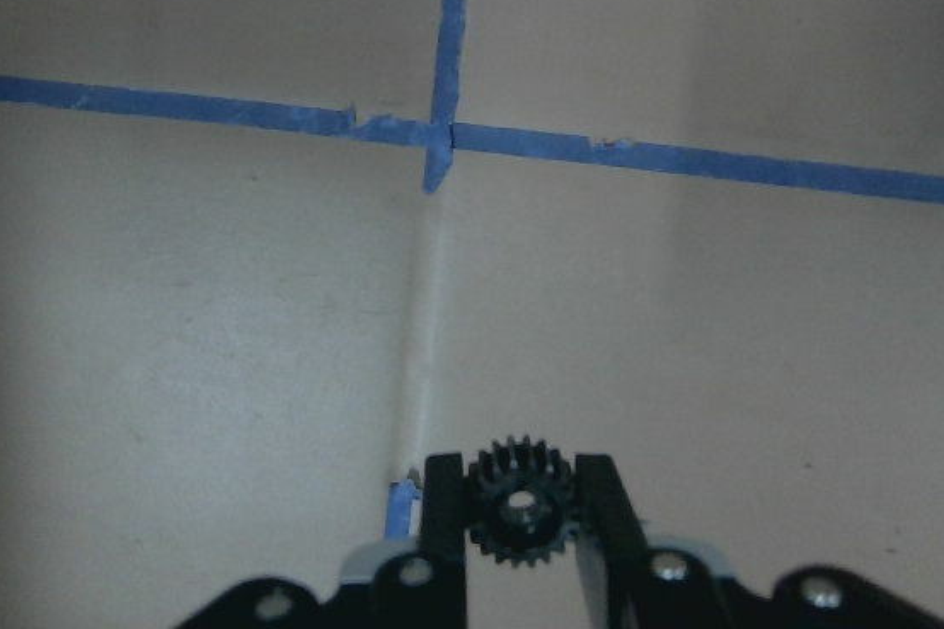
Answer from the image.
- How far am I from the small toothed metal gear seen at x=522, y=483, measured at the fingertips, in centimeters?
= 0.5
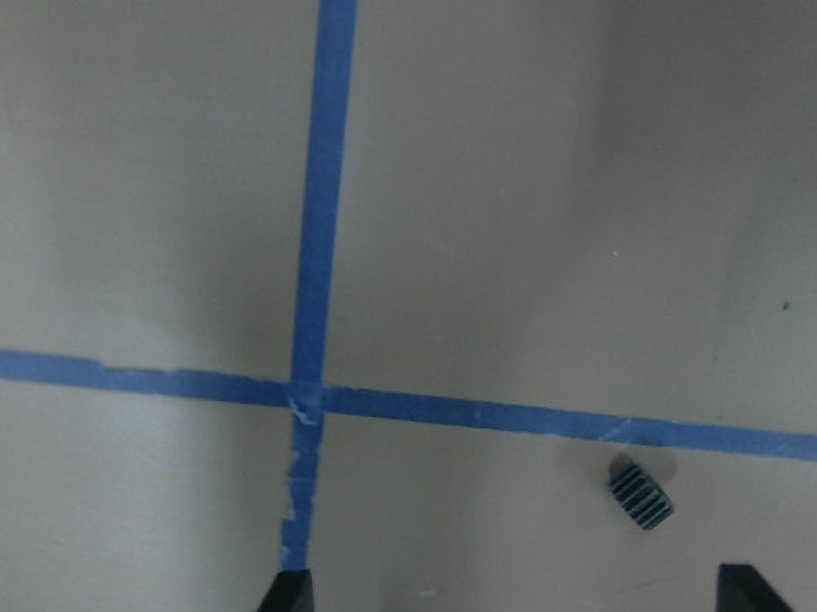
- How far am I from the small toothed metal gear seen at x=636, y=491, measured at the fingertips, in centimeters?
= 8.5
